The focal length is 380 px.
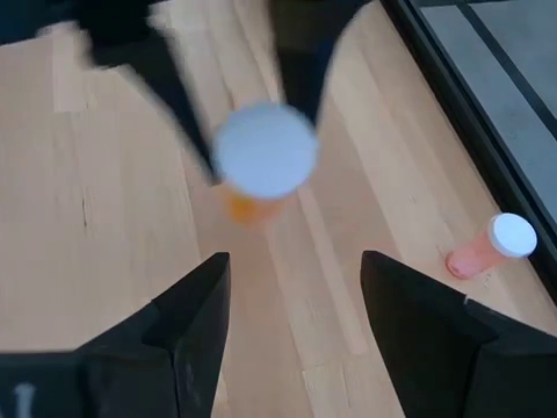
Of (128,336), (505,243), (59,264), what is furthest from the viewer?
(59,264)

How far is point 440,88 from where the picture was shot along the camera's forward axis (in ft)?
1.161

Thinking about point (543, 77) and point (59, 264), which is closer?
point (59, 264)

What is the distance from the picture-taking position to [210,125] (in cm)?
31.2

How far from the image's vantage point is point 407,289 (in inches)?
3.22

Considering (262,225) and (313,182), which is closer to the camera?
(262,225)

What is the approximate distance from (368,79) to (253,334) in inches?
10.03

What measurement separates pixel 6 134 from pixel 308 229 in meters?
0.246

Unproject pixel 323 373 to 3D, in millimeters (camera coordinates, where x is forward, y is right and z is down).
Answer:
(235, 28, 103)

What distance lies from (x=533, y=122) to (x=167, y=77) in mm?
1773

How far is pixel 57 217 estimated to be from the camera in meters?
0.261

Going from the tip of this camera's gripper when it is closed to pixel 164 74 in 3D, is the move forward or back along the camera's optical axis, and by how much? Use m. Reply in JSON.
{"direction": "forward", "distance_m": 0.031}

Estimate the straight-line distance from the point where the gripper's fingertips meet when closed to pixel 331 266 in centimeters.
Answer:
16.3

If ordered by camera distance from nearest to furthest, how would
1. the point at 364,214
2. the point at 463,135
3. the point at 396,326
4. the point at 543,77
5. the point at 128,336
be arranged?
the point at 128,336
the point at 396,326
the point at 364,214
the point at 463,135
the point at 543,77

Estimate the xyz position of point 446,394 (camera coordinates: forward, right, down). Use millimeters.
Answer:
(69, 31, 34)

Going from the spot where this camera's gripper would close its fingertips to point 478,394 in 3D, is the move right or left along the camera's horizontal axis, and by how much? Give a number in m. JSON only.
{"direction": "right", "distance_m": 0.024}

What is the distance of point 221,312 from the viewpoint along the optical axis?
0.088 metres

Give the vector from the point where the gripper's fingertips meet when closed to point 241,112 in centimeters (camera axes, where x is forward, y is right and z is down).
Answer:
(6.0, -2.4, -6.2)

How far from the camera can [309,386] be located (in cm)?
23.1

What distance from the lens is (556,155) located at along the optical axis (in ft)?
4.790

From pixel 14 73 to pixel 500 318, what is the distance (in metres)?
0.386

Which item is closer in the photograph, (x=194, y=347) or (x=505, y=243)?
(x=194, y=347)

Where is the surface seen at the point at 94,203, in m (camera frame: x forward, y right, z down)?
(0.269, -0.134, -0.004)

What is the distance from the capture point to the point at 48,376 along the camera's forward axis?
33mm

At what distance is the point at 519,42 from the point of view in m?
1.744

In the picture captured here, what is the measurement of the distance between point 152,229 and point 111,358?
0.780ft

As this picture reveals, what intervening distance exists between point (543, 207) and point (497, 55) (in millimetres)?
1734
